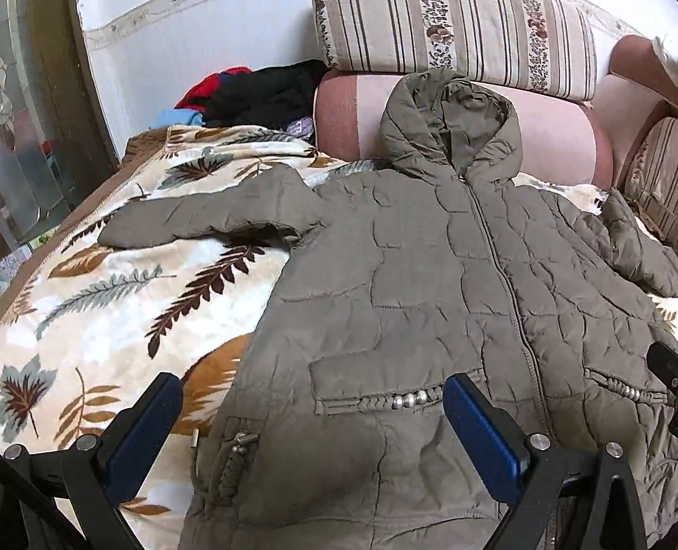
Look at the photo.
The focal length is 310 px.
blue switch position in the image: Can't see any blue switch.
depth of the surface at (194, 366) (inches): 10.4
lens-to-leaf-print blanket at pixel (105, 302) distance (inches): 12.8
